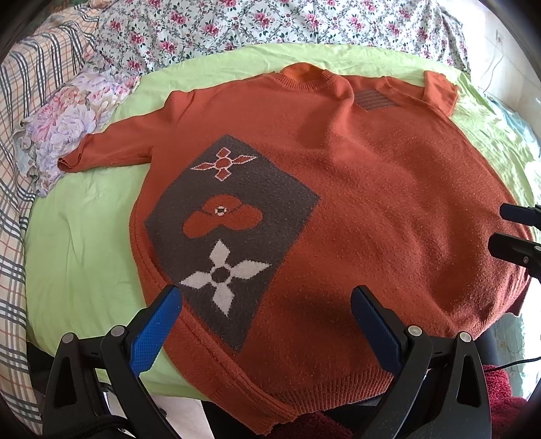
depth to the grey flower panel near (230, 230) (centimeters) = 17.9
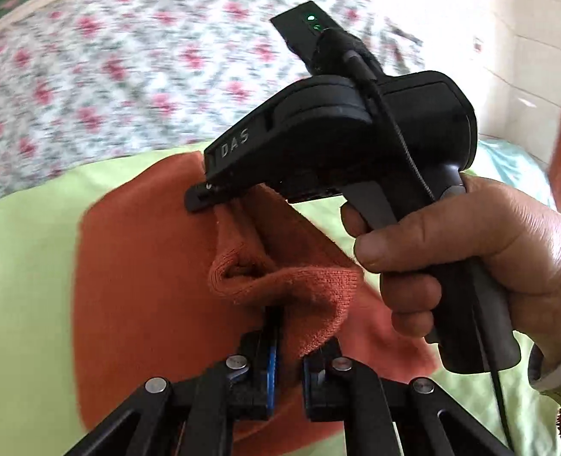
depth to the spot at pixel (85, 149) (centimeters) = 40.5
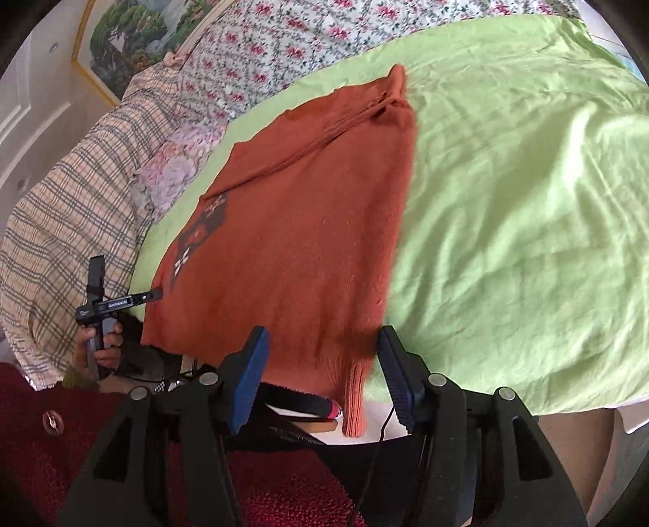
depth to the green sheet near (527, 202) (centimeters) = 10.6
